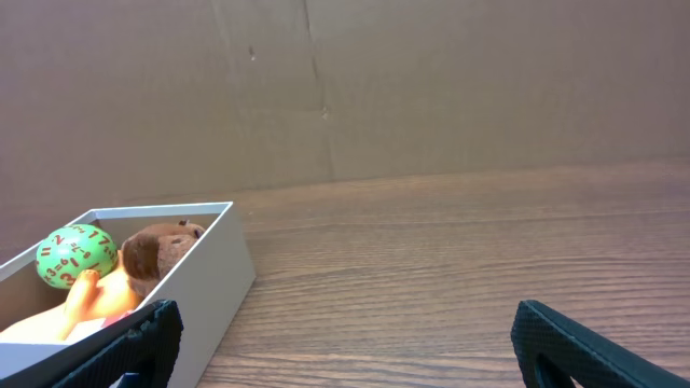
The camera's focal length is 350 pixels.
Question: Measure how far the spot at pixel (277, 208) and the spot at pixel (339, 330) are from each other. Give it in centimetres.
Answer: 29.3

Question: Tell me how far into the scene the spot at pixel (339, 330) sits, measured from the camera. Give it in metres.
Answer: 0.332

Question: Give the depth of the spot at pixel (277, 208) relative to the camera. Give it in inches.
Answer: 23.1

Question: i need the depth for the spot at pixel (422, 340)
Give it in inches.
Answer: 12.2

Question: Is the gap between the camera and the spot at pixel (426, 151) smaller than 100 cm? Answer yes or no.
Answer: yes

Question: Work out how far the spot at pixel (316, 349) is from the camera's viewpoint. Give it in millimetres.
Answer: 315

